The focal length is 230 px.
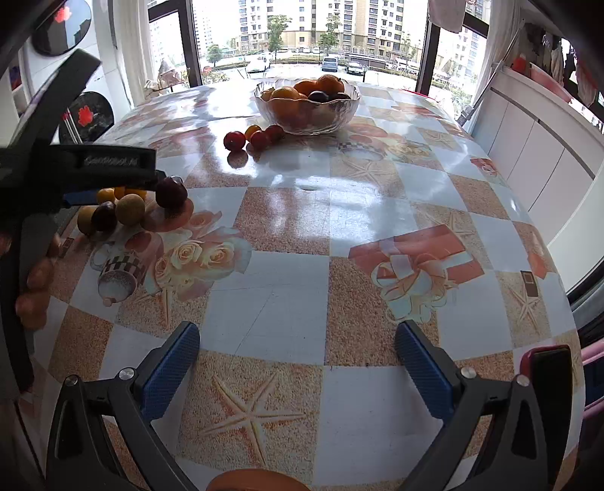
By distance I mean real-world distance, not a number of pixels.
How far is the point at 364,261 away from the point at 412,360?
0.067 m

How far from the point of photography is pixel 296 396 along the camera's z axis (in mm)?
95

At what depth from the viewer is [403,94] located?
38.0 centimetres

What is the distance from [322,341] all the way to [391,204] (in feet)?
0.392

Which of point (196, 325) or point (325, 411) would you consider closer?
point (325, 411)

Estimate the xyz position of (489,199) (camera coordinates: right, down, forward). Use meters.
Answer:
(0.208, -0.064, 0.180)

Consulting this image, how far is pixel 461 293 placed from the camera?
12.3cm

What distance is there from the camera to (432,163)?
21.1 centimetres

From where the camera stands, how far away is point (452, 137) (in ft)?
0.859

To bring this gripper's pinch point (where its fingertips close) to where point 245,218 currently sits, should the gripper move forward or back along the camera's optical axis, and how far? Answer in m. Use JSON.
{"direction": "forward", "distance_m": 0.031}

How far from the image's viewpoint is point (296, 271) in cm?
13.5

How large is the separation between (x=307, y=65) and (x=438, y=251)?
389.2 cm

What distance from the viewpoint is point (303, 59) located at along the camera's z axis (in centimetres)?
273.5

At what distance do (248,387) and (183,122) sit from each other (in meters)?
0.369

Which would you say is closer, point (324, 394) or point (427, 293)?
point (324, 394)

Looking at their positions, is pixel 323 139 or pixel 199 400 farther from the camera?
pixel 323 139

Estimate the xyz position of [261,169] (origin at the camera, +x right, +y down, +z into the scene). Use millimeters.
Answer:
(-31, -80, 196)

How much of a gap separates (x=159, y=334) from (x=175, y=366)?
0.135ft

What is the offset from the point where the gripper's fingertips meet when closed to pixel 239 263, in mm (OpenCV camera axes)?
(-35, -33, 9)

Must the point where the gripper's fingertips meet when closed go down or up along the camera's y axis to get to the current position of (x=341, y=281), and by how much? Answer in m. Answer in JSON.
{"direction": "up", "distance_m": 0.023}

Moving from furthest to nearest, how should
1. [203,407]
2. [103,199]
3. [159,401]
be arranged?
[103,199]
[203,407]
[159,401]

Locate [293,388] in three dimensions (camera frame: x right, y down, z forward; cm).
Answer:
(-0.1, 6.1, 9.8)

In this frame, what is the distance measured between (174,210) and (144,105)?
563 mm

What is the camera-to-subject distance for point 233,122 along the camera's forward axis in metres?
0.269

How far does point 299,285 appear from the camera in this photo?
0.425ft

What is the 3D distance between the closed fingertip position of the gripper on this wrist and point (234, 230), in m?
0.074

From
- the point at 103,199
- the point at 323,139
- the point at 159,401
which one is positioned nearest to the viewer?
the point at 159,401
